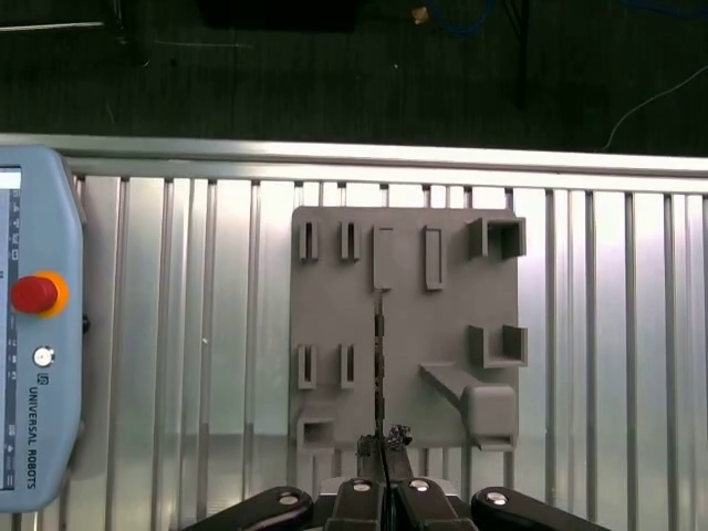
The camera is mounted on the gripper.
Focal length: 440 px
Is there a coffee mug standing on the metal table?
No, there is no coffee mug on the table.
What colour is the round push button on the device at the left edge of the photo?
Red
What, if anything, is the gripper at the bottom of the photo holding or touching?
The gripper appears to be holding a thin, dark, upright strip between its fingers.
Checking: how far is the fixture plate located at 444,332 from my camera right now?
398 mm.
